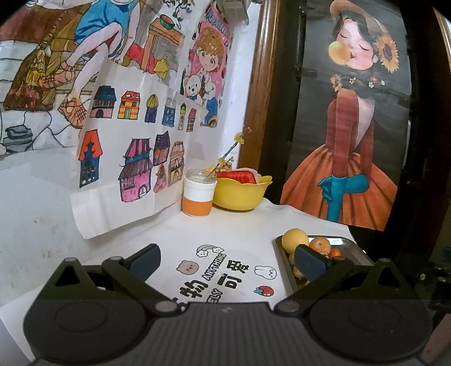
[request] To grasp the cup seen at (198, 189), what opening width is needed?
[reply] 0.075 m
[request] Which has the larger depth value, the big yellow lemon seen at (295, 236) or the cup seen at (198, 189)?
[reply] the cup
[request] The length of the cup seen at (198, 189) is what?
[reply] 0.115 m
